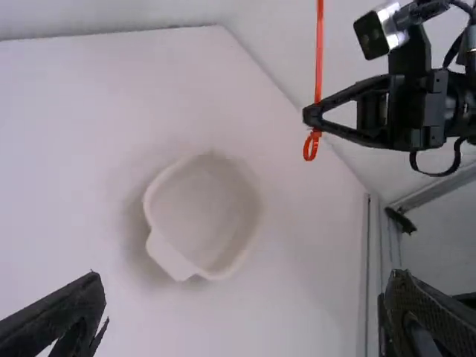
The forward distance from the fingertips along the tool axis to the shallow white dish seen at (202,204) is 11.5 inches.
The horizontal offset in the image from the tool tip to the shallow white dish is 2.4 inches left.
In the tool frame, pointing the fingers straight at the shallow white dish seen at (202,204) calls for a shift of 2.4 inches left and 5.6 inches down.
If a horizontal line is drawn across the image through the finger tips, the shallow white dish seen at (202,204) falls above it.
